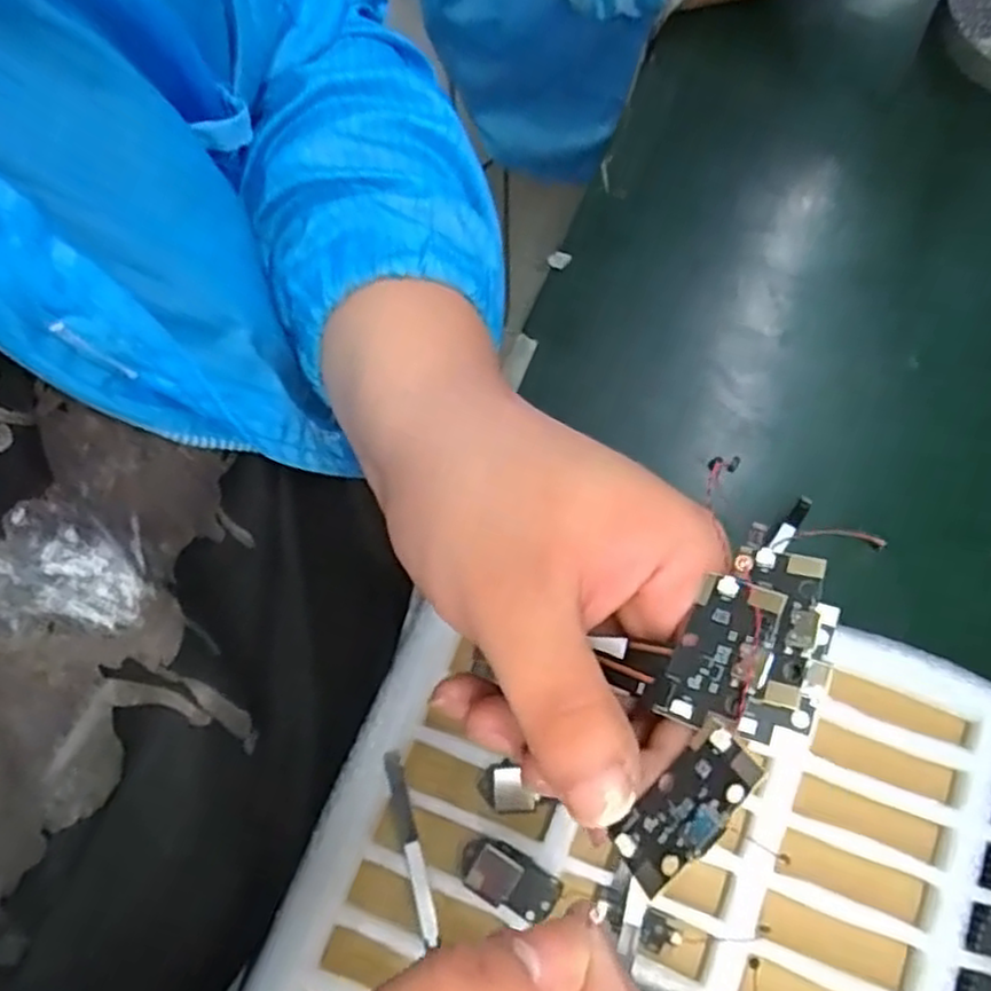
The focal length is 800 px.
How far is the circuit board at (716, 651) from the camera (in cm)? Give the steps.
Endpoints: (758, 585), (685, 725)
Real size ≈ 3.7 cm
Size in pixels = sqrt((758 - 685)^2 + (725 - 585)^2) = 158 px
Depth = focal length * real size / size in pixels = 800 * 3.7 / 158 = 18.7 cm
